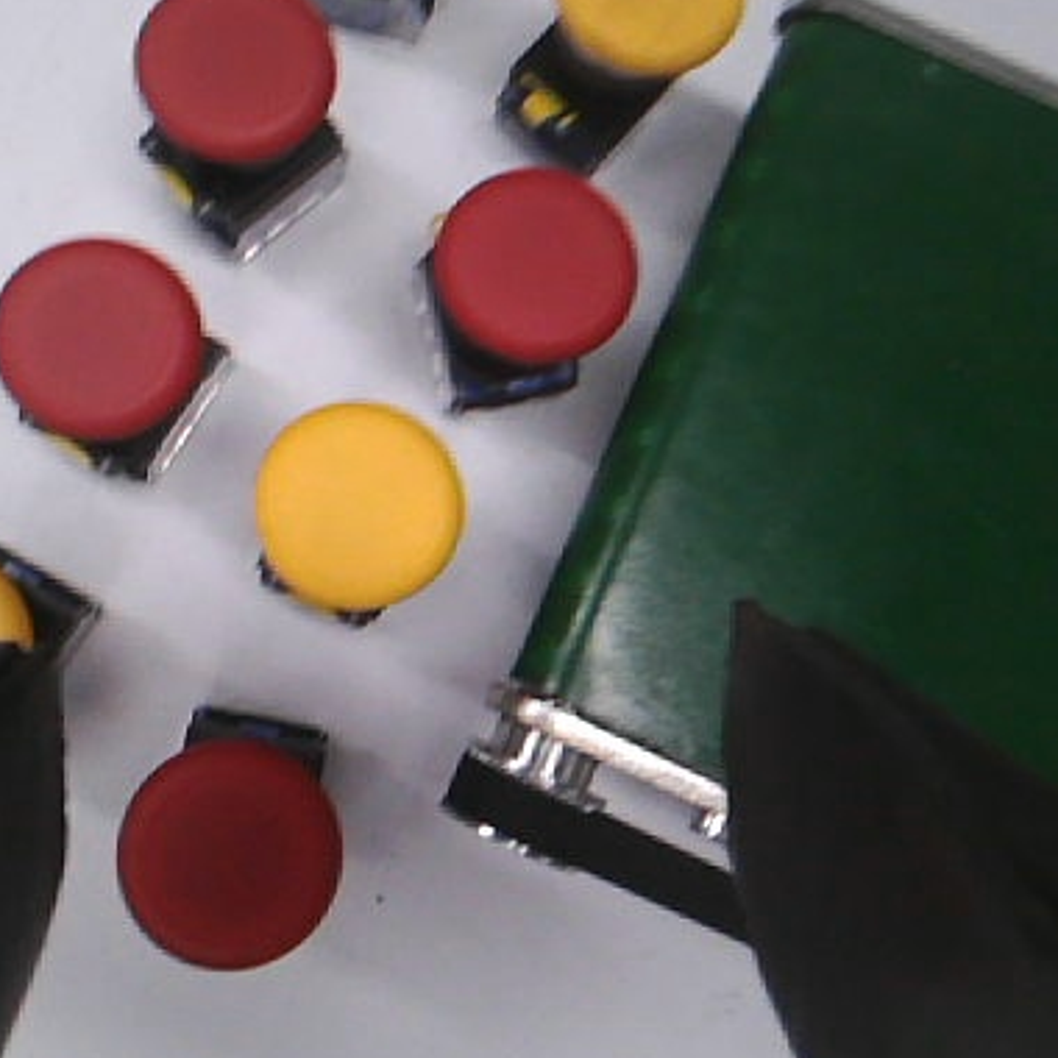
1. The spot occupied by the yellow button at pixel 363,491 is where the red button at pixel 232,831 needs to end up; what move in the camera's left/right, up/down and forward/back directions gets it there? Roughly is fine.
2 centimeters to the right, then 6 centimeters up, then 1 centimeter forward.
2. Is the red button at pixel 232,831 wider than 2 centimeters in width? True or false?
True.
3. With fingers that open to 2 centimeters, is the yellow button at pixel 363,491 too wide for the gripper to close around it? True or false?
True.
